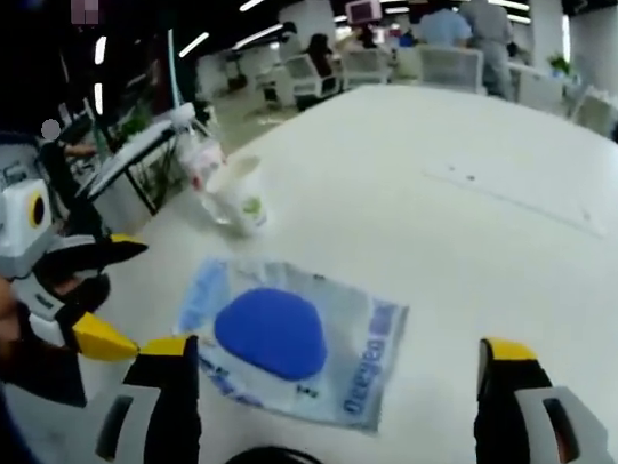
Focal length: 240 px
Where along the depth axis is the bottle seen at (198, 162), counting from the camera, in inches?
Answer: 10.7 inches.
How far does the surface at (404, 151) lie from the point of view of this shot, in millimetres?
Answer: 368 millimetres from the camera.
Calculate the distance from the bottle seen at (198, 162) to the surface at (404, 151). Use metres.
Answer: It comes to 0.317 metres.
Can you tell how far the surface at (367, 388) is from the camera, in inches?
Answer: It's 5.2 inches away.
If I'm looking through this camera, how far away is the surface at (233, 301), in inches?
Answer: 8.8 inches from the camera.
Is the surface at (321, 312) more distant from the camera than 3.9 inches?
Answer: yes
